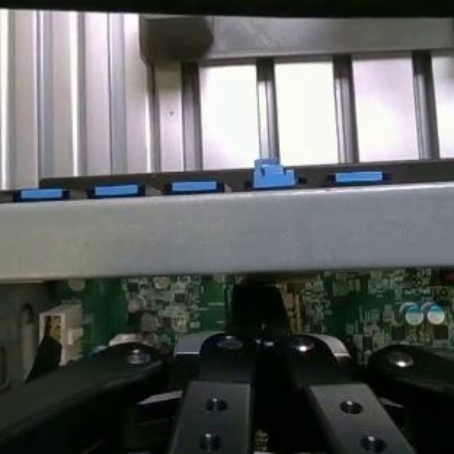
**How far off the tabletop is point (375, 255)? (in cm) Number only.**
17.4

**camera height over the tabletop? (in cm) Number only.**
29.5

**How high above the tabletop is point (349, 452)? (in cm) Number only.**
21.4

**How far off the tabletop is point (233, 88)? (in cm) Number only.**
0.0

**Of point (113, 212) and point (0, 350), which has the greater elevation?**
point (113, 212)

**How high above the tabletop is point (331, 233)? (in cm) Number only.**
17.4

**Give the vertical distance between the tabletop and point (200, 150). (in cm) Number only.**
0.0

